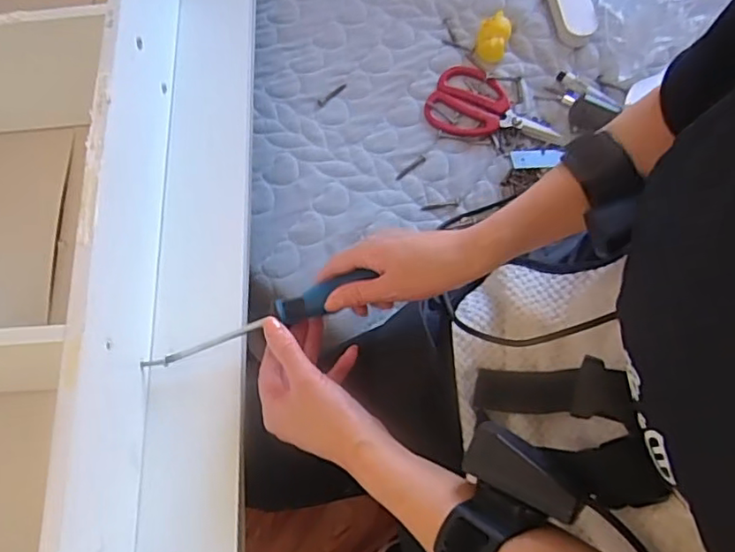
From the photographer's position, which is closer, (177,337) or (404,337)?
(404,337)

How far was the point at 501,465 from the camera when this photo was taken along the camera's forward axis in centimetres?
36.1

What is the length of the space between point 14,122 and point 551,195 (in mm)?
539

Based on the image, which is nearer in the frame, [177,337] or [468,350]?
[468,350]

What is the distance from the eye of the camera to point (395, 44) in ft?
2.328

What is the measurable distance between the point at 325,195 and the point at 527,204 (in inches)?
10.49

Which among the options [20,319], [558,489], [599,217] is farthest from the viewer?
[20,319]

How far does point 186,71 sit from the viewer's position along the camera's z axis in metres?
0.794

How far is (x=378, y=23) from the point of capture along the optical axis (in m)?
0.723

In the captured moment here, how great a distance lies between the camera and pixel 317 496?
1.755ft

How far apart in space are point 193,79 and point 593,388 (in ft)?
2.187

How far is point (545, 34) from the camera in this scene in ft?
2.328

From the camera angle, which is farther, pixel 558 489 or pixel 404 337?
pixel 404 337

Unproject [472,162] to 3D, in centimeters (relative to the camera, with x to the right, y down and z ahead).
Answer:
(11.6, -12.7, 67.2)

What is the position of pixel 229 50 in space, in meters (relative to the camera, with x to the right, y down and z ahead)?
(-0.187, -0.304, 0.796)

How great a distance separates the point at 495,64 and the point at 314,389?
18.29 inches

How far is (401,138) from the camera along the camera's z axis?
675 millimetres

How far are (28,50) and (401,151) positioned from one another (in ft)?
1.239

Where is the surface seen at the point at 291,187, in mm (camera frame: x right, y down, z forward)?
(-83, -96, 644)

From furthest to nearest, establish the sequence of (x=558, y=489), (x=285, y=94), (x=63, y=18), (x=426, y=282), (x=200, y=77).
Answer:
1. (x=200, y=77)
2. (x=285, y=94)
3. (x=63, y=18)
4. (x=426, y=282)
5. (x=558, y=489)

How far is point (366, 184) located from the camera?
0.654 metres

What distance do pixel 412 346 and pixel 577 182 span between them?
0.622ft

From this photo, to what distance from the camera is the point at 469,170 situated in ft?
2.189
